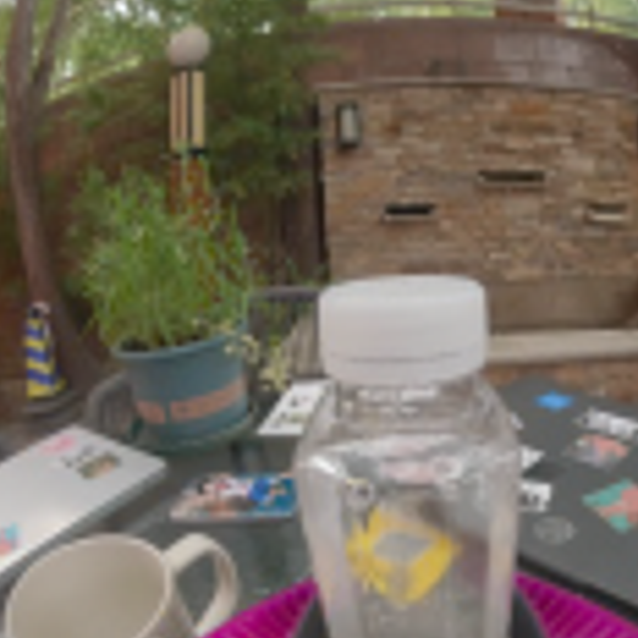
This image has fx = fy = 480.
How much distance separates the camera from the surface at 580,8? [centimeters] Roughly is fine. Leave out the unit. 281
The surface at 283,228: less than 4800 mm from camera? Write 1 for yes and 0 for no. 1
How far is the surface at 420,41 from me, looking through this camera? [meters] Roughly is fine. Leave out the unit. 3.09
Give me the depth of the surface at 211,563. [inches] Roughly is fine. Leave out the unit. 12
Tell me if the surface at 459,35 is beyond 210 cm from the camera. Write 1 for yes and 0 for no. 1
